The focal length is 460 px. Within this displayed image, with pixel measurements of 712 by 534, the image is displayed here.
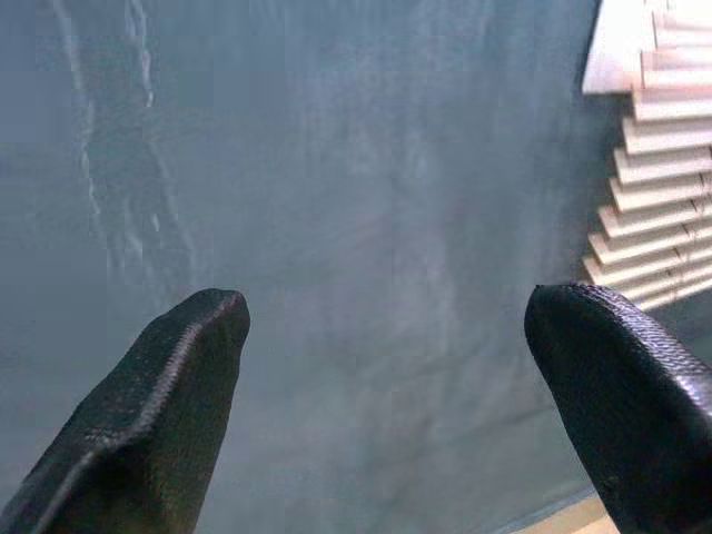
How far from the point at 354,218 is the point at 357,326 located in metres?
0.11

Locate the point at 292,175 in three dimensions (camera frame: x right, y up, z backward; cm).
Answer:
(-5.0, 6.8, -33.9)

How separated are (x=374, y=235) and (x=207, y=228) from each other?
0.14 m

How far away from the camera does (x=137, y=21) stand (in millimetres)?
262

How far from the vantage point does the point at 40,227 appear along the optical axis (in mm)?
293

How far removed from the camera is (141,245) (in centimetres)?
32.2

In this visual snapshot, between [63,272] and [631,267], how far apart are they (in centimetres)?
53.5

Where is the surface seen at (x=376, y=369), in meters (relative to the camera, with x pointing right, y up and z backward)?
(0.018, -0.106, -0.468)

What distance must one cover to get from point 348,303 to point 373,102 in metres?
0.17

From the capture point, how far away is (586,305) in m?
0.08

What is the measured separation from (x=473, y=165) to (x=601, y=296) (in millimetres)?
332

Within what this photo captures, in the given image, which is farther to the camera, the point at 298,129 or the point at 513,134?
the point at 513,134

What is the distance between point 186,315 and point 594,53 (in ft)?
1.40

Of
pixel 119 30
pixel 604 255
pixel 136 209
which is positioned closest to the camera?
pixel 119 30

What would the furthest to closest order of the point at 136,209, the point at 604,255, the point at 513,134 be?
the point at 604,255 > the point at 513,134 > the point at 136,209

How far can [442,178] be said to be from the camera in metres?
0.39

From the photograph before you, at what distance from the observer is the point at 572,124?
0.41 m

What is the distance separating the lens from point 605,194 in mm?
471

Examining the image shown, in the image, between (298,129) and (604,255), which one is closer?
(298,129)

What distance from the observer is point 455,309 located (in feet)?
1.54

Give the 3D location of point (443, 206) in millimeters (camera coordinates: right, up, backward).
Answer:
(75, 54, -404)

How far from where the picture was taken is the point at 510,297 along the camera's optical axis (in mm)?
492

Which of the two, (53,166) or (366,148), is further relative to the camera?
(366,148)
